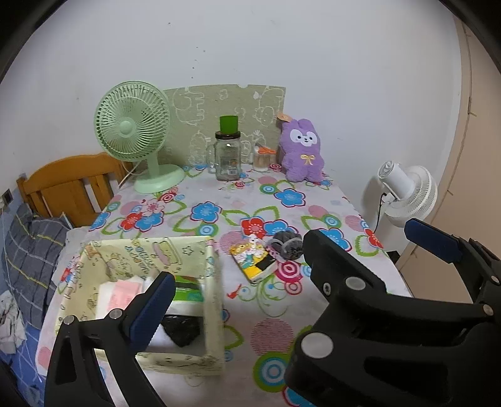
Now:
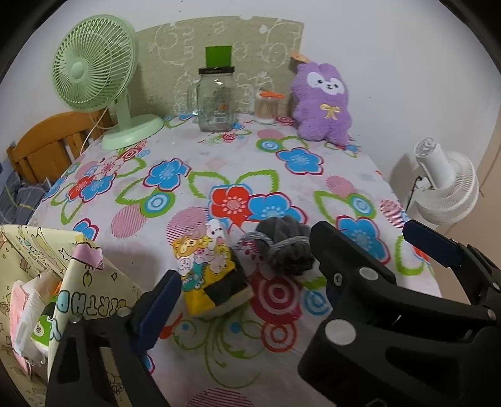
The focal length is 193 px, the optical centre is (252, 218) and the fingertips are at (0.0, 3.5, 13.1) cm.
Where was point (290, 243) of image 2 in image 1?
[291, 241]
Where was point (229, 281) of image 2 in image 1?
[265, 261]
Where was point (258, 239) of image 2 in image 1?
[274, 242]
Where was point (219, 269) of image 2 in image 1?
[260, 255]
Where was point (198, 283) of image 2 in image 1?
[251, 263]
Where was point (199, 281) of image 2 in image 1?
[251, 262]
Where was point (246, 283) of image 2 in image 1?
[274, 261]
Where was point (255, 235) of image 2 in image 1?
[272, 241]
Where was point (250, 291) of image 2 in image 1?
[276, 265]
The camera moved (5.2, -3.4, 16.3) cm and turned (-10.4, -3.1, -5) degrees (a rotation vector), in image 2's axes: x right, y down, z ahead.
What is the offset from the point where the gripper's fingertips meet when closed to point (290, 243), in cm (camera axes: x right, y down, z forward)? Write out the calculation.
In image 1: (291, 241)
Lens distortion: small
With the camera's turn undone = (291, 241) rotated by (10.4, 3.1, 5) degrees = (301, 210)
Disparity in y = 210 - 243 = -33 px
Pixels from centre = 210 - 218 = -8 px
Depth = (focal length * move down - pixels from centre * move ahead) / disparity = (193 * (-3.4) - (-8) * 16.3) / (-33) = (-656.2 - (-130.4)) / (-33) = -525.8 / (-33) = 15.9 cm
Right of the camera = (x - centre x) * depth / focal length = (290 - 252) * 15.9 / 193 = 3.1 cm
Down from the camera = (y - centre y) * depth / focal length = (243 - 218) * 15.9 / 193 = 2.1 cm
From the fingertips = (right, down, depth) - fingertips = (3.1, 2.1, 15.9) - (0.0, 3.5, 13.1) = (3.1, -1.4, 2.8) cm
Between the fingers? no
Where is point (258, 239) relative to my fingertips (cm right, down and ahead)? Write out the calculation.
In image 1: (274, 242)
Lens distortion: small
With the camera's turn undone = (274, 242) rotated by (10.4, 3.1, 5) degrees = (284, 209)
Disparity in y = 209 - 239 = -30 px
Pixels from centre = 209 - 218 = -9 px
Depth = (focal length * move down - pixels from centre * move ahead) / disparity = (193 * (-3.4) - (-9) * 16.3) / (-30) = (-656.2 - (-146.7)) / (-30) = -509.5 / (-30) = 17.0 cm
Right of the camera = (x - centre x) * depth / focal length = (258 - 252) * 17.0 / 193 = 0.5 cm
Down from the camera = (y - centre y) * depth / focal length = (239 - 218) * 17.0 / 193 = 1.8 cm
From the fingertips = (right, down, depth) - fingertips = (0.5, 1.8, 17.0) - (0.0, 3.5, 13.1) = (0.5, -1.7, 3.9) cm
Between the fingers? no
